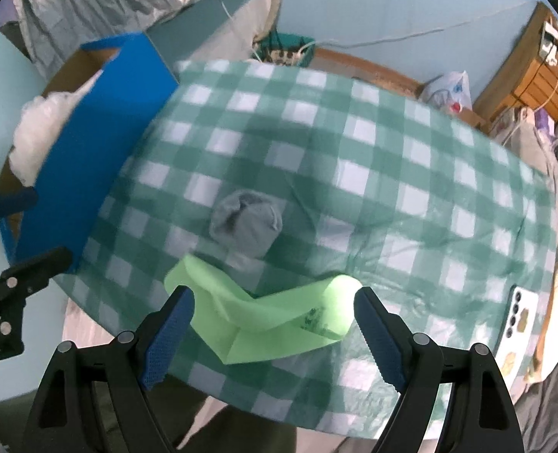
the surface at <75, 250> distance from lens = 217 mm
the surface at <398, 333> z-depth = 74 mm
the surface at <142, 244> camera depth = 222 mm
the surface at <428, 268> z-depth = 189 mm
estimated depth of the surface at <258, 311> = 177 mm
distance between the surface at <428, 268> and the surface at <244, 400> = 215 mm
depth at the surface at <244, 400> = 179 mm
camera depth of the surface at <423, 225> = 198 mm
